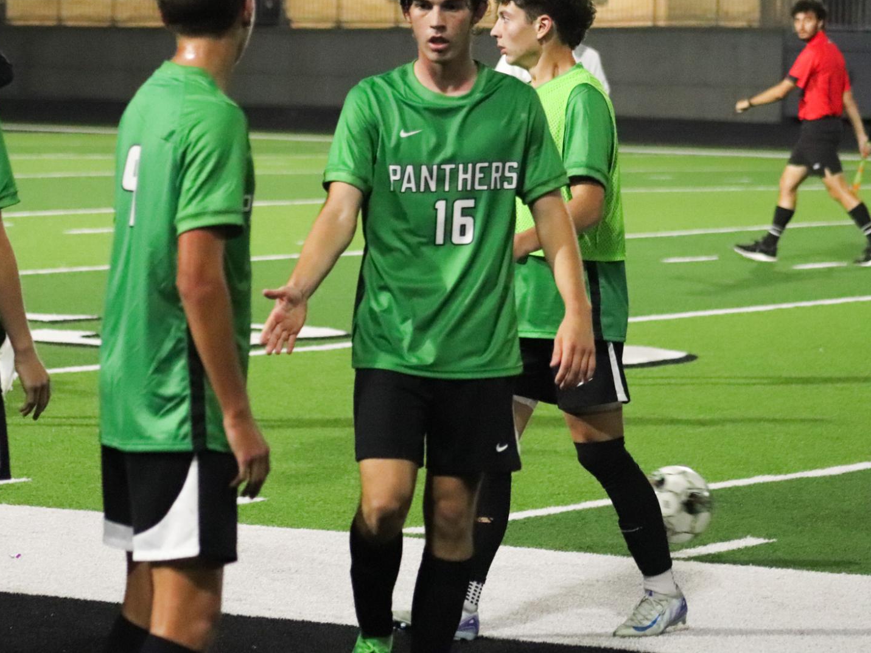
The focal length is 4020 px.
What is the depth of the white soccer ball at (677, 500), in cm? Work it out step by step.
Edge pixels: (669, 465), (692, 539)
True span: about 25.7 cm
Apparent span = sqrt((692 - 669)^2 + (539 - 465)^2) = 77 px
Depth = focal length * true span / apparent span = 4020 * 25.7 / 77 = 1341.7 cm
